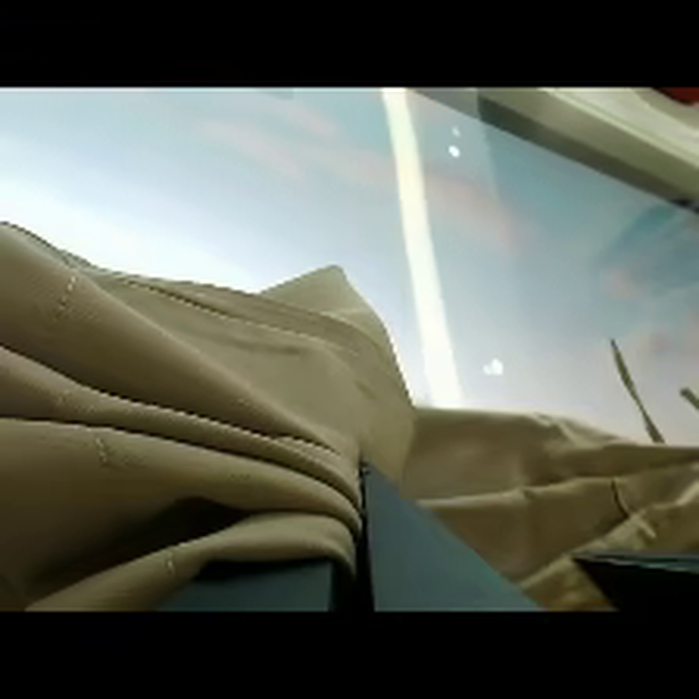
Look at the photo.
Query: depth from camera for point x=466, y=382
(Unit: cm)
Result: 60.9 cm
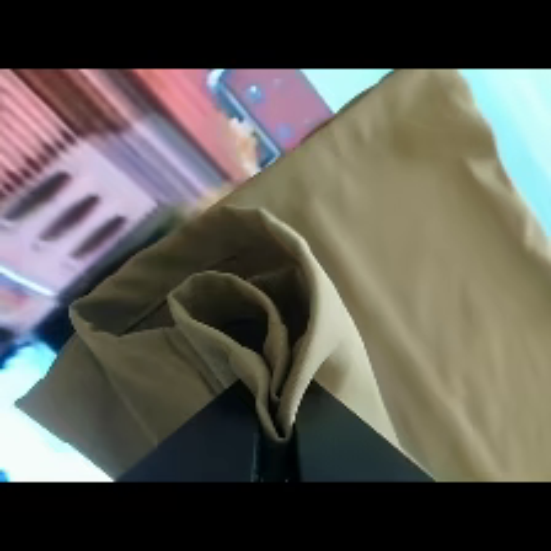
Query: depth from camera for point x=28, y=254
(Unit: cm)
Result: 23.3 cm
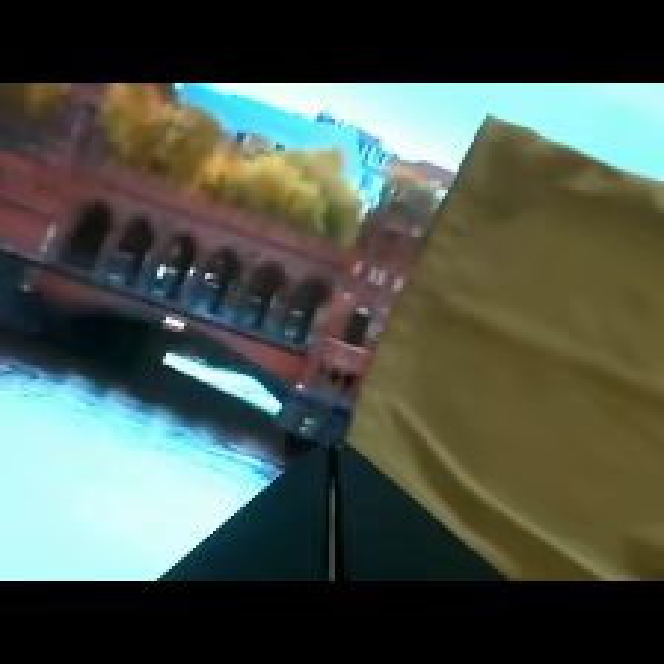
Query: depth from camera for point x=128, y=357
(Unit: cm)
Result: 43.6 cm
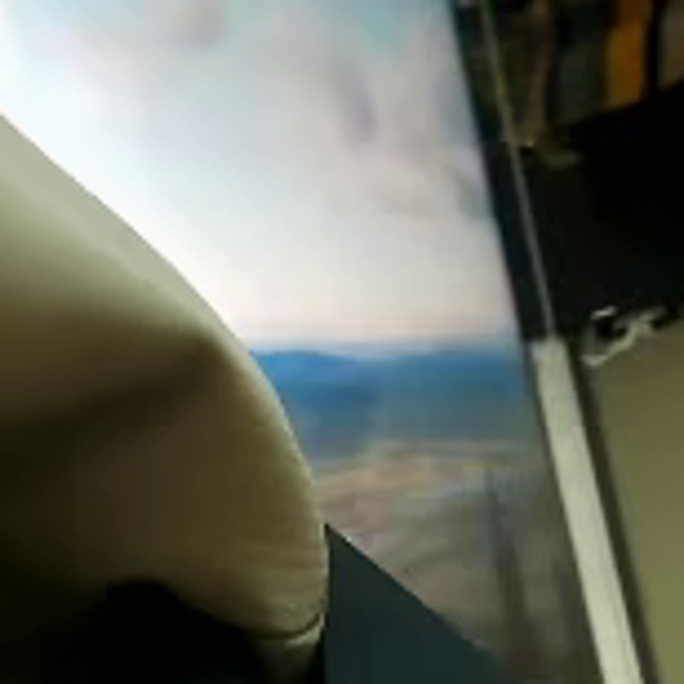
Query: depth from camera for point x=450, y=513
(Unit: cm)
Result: 65.5 cm
